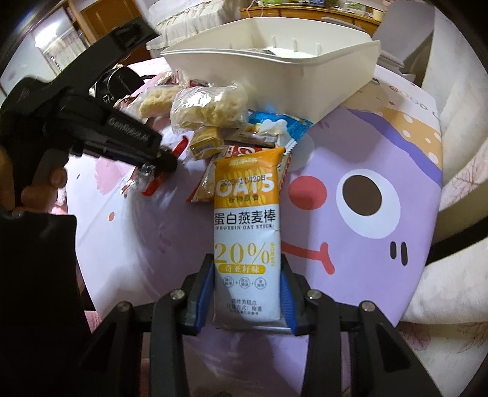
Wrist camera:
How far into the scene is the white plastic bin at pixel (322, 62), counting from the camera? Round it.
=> It's roughly 10 cm from the lens.
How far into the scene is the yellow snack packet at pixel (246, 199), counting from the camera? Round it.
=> It's roughly 11 cm from the lens.
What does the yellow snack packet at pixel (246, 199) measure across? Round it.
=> Roughly 4 cm.
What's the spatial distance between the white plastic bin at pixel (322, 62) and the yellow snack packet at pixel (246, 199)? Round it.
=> Roughly 13 cm.
